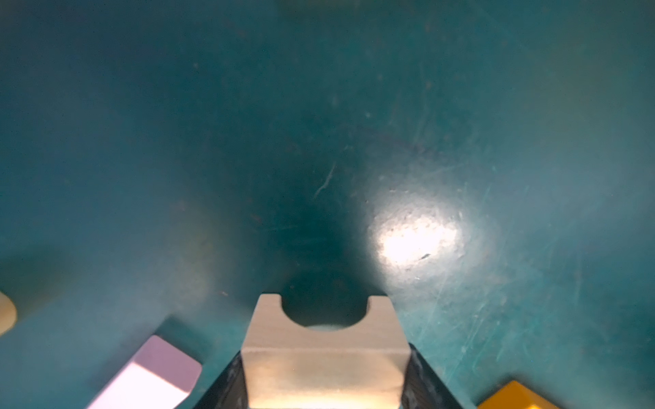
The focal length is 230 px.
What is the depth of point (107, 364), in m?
0.12
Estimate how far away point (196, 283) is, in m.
0.10
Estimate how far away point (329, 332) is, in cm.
8.0
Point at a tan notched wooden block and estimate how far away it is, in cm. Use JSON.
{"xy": [324, 368], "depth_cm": 7.5}
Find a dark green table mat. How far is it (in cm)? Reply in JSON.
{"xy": [460, 141], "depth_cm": 8.0}
